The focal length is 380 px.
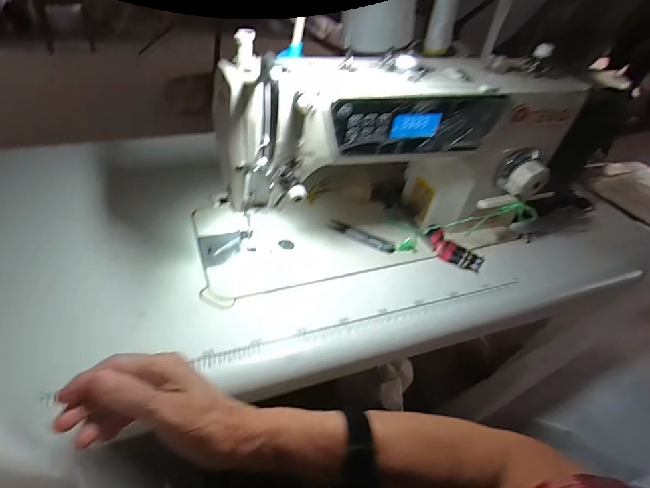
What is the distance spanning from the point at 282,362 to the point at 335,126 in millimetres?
240

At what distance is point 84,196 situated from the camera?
506 mm

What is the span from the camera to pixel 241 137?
352mm

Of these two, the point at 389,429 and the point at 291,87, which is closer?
the point at 389,429

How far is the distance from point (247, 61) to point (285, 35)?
258.2 centimetres

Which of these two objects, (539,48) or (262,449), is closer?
(262,449)

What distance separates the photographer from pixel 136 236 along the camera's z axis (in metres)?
0.472

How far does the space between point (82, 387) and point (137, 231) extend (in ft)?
0.932

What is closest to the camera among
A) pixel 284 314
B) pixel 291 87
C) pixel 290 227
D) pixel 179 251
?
pixel 291 87

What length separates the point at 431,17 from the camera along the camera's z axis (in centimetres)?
74.0

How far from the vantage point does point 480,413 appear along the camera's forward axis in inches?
24.49

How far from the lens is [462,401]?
663 millimetres

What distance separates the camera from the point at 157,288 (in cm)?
41.5

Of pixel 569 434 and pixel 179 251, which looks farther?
pixel 569 434

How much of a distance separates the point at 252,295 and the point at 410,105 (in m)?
0.263

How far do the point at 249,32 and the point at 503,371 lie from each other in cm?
59.8

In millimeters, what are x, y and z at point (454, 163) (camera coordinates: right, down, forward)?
(161, -103, 494)

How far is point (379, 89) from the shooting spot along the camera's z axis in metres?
0.372

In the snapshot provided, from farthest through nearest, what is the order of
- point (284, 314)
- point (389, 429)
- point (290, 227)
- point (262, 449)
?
1. point (290, 227)
2. point (284, 314)
3. point (389, 429)
4. point (262, 449)

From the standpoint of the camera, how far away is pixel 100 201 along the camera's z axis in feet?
1.665

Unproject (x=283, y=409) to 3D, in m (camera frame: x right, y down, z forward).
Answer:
(-0.033, 0.128, 0.291)

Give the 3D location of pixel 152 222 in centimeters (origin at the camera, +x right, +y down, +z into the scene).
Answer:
(-23.6, -3.0, 49.8)

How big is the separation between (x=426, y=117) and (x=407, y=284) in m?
0.190
